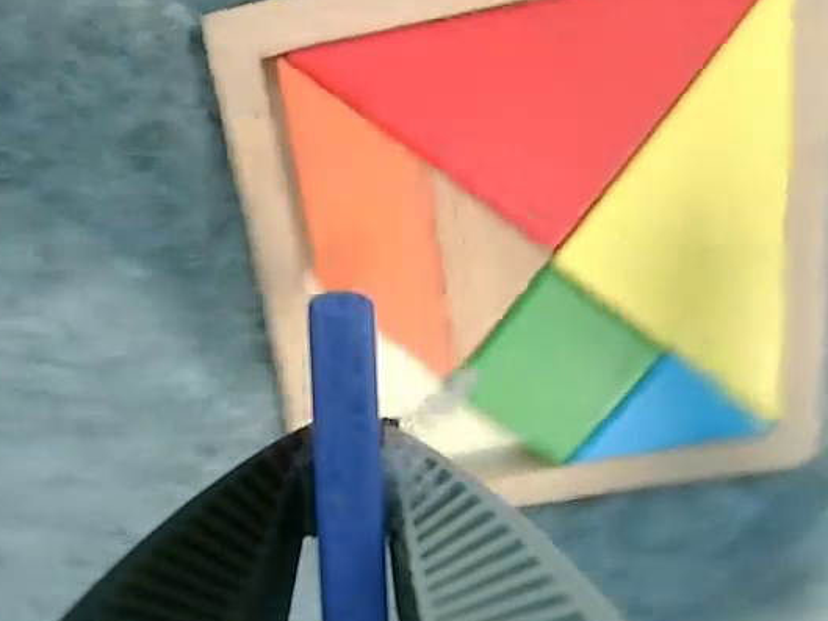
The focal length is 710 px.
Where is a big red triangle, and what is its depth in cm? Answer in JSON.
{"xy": [558, 93], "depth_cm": 13.9}
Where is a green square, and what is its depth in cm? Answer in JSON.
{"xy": [558, 368], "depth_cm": 15.7}
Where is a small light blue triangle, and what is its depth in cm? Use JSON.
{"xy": [673, 413], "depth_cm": 16.1}
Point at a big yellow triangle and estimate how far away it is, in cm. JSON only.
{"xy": [703, 235], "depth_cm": 14.8}
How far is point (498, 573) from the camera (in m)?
0.090
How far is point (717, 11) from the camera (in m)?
0.135
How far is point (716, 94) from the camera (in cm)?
14.0
